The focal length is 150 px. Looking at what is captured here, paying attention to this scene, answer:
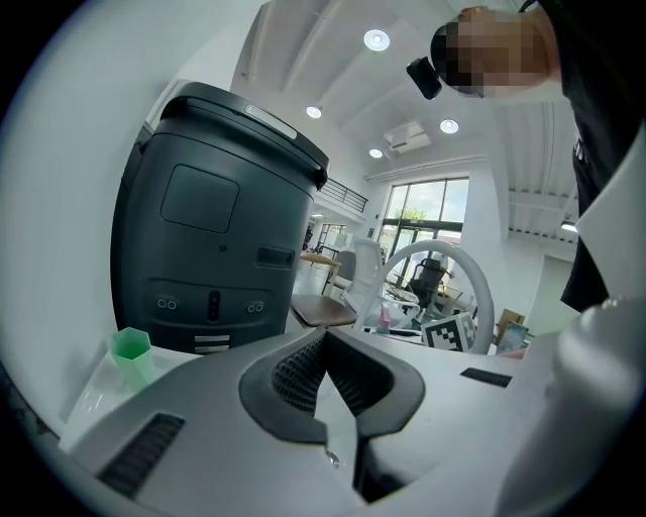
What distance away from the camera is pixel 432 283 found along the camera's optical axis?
2134 millimetres

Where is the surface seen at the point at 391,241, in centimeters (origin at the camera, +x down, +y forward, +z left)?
(-56.3, 576.7, -265.5)

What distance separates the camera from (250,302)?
1.326 feet

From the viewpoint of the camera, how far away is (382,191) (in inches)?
245.98

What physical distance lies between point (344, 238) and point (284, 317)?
21.895 ft

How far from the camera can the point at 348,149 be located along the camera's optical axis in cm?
564.8

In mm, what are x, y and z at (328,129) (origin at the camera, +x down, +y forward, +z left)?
(-4926, 4949, -164)

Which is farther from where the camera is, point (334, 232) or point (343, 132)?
point (334, 232)

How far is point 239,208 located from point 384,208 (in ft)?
21.755

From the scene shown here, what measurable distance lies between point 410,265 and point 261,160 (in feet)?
18.283

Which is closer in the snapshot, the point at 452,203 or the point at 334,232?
the point at 452,203

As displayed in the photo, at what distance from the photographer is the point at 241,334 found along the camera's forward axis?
0.402m

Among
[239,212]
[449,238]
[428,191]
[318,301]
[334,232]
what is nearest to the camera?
[239,212]

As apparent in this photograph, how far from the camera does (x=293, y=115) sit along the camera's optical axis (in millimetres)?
4256

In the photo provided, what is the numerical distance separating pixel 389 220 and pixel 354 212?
1596mm

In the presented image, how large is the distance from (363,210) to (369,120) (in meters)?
3.795

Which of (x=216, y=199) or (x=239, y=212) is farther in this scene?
(x=239, y=212)

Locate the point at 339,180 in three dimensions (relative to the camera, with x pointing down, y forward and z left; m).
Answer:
(-3.207, 6.045, -0.647)

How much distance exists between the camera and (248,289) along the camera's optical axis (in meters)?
0.391

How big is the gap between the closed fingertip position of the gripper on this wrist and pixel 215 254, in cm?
33.9

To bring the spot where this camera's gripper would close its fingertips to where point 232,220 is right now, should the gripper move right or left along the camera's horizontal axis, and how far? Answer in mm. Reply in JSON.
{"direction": "left", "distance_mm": 223}

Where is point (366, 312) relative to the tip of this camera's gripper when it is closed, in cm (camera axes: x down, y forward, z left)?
(5.3, 16.2, -7.2)

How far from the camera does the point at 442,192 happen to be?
432.2cm

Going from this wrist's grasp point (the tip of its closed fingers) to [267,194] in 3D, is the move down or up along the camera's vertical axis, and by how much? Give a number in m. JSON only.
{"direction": "up", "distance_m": 0.212}

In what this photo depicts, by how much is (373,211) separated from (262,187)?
6.786 m

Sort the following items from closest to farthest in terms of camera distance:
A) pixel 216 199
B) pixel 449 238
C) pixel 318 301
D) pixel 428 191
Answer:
pixel 216 199, pixel 318 301, pixel 449 238, pixel 428 191

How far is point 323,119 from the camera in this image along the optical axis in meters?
4.693
